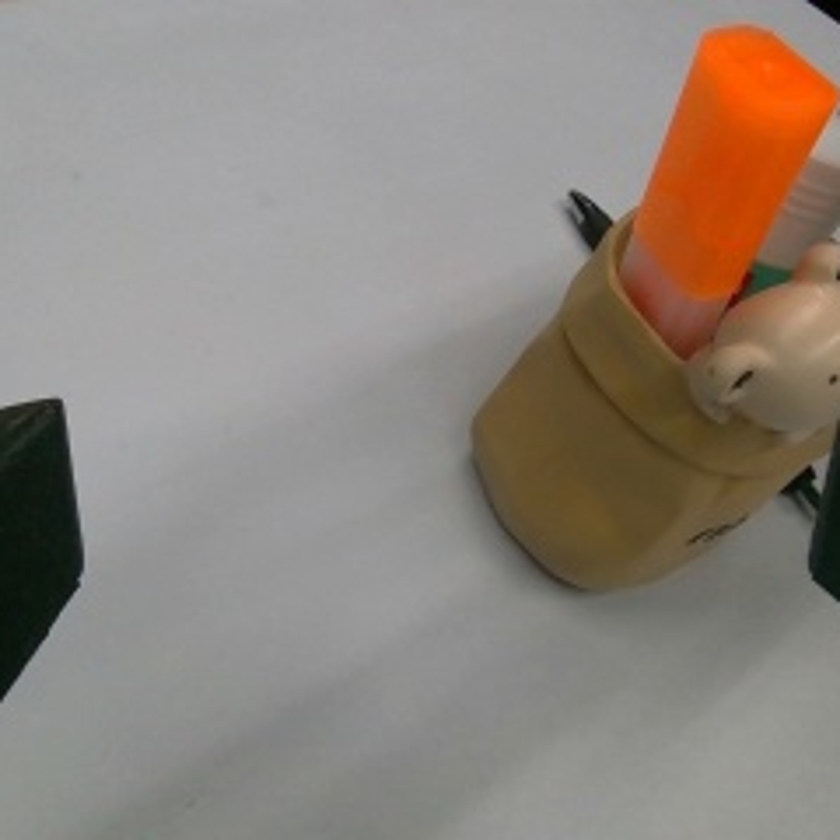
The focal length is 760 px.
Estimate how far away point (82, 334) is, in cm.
21.9
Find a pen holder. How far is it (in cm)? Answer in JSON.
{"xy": [624, 481], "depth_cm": 16.8}
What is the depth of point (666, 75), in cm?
38.4
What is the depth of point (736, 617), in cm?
21.0
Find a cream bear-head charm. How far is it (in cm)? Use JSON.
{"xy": [785, 365], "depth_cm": 12.7}
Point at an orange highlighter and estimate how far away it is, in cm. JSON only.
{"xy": [754, 110], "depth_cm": 11.4}
